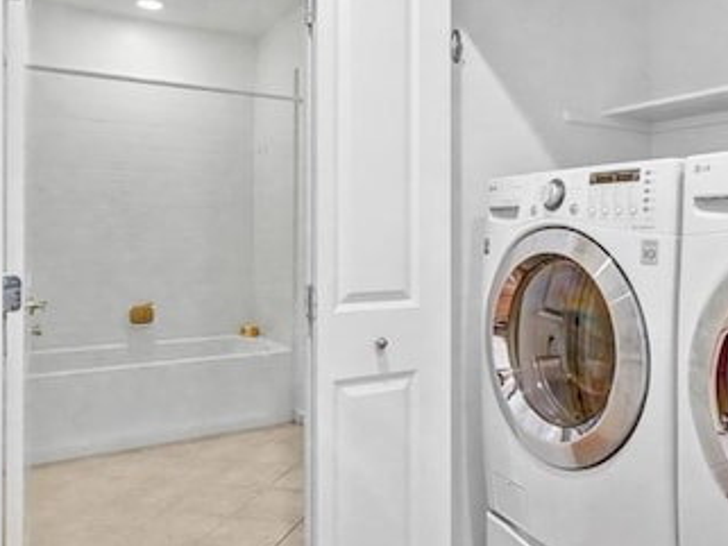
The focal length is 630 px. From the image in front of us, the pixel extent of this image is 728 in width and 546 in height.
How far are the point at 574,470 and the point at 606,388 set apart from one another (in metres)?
0.21

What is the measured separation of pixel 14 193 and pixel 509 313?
1.25 metres

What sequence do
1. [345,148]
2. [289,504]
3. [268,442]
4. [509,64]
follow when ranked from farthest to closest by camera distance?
[268,442]
[289,504]
[509,64]
[345,148]

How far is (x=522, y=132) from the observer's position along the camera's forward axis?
2.06 m

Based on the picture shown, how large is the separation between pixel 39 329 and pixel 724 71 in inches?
148

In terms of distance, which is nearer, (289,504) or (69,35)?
(289,504)

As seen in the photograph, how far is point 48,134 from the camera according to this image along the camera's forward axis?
3964mm

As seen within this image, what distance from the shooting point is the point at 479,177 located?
200cm

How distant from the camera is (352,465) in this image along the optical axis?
1.72 m

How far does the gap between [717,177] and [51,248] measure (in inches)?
148

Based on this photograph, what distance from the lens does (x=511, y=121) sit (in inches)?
80.2

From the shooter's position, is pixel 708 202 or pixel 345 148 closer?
pixel 708 202

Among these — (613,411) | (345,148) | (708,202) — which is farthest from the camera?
(345,148)

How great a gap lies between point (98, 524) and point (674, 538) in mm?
2313

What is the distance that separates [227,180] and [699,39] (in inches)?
121

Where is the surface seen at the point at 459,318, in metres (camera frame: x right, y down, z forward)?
(0.32, 0.14, 2.02)

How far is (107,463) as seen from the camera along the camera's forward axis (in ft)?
11.6

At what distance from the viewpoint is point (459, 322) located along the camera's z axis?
2.02 meters

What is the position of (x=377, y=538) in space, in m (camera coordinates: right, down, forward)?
(0.05, 0.71, 1.75)

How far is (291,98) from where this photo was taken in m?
4.17

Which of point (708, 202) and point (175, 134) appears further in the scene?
point (175, 134)

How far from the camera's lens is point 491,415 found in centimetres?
178

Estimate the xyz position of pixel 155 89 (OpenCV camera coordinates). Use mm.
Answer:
(-1265, -1167, 4193)
